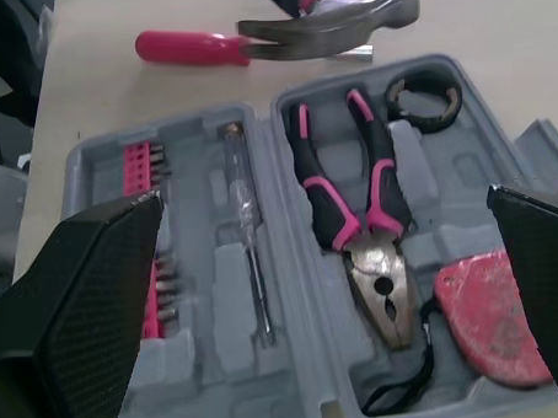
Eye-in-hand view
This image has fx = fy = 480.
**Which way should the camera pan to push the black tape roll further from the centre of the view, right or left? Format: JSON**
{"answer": "left"}

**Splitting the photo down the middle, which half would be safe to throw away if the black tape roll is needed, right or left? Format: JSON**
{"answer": "left"}

